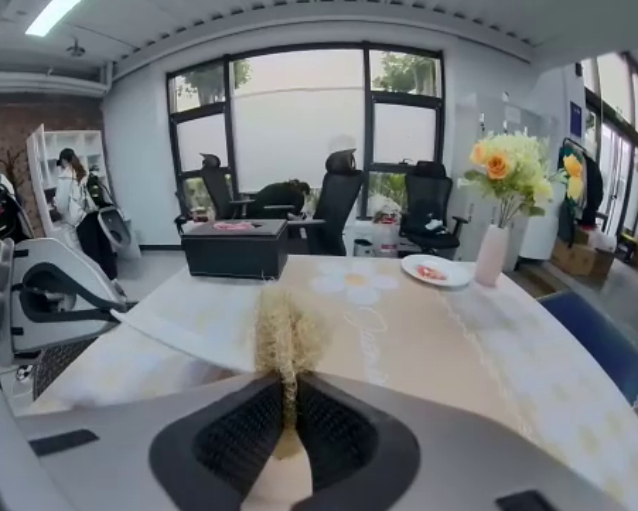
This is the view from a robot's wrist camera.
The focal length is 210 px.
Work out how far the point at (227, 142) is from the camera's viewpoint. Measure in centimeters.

241.5 centimeters

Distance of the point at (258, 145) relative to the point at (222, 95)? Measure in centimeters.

83.2 centimeters

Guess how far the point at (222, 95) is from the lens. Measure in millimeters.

2205 millimeters

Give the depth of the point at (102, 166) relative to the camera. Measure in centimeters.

202.5 centimeters

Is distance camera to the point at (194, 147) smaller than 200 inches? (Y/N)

Y

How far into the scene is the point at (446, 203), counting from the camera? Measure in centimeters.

213.1 centimeters

